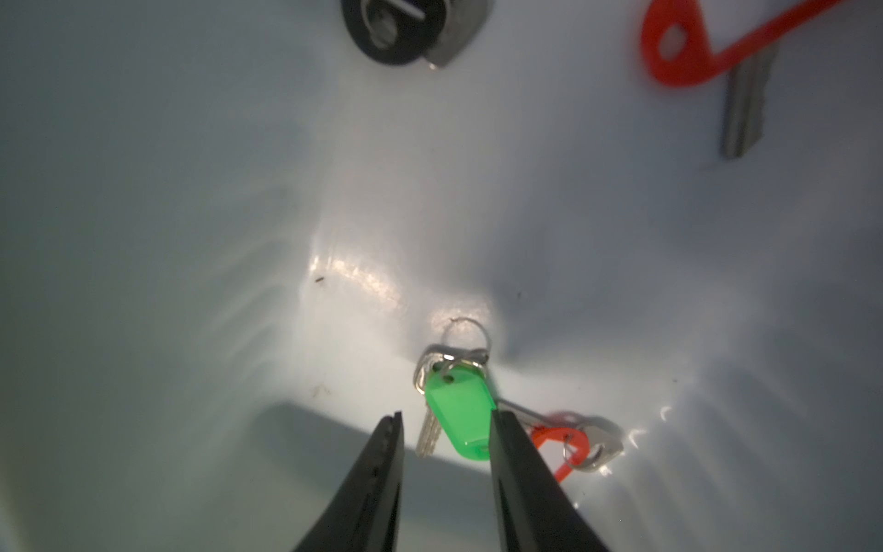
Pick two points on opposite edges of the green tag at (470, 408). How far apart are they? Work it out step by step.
Real size: about 2.0 cm
Edges: (441, 425), (491, 396)
Size in pixels = sqrt((491 - 441)^2 + (425 - 396)^2) = 58 px
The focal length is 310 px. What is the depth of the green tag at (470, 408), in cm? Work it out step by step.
Depth = focal length * real size / size in pixels = 310 * 2.0 / 58 = 10.7 cm
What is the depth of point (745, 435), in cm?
9.6
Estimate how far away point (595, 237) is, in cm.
8.8
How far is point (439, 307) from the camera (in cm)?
10.0
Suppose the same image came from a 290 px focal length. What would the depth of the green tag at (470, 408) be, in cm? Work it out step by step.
Depth = focal length * real size / size in pixels = 290 * 2.0 / 58 = 10.0 cm
